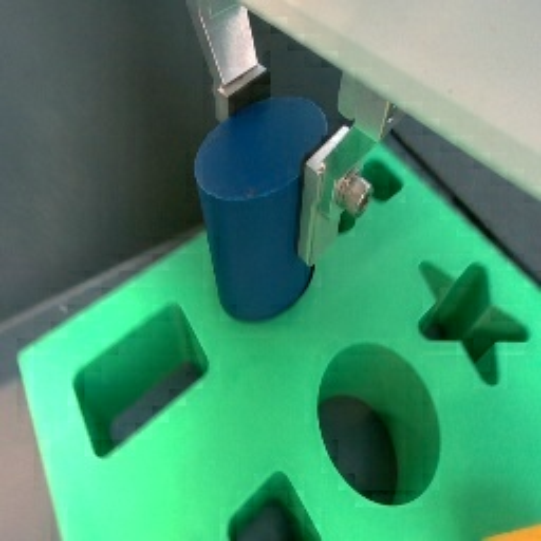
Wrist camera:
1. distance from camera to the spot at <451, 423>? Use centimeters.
About 13.6 cm
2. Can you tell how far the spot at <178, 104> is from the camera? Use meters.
About 0.209 m
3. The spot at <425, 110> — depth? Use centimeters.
About 7.2 cm
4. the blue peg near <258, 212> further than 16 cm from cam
Nope
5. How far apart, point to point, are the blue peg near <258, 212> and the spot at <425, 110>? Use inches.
About 2.4 in
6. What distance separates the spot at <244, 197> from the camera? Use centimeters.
About 11.4 cm
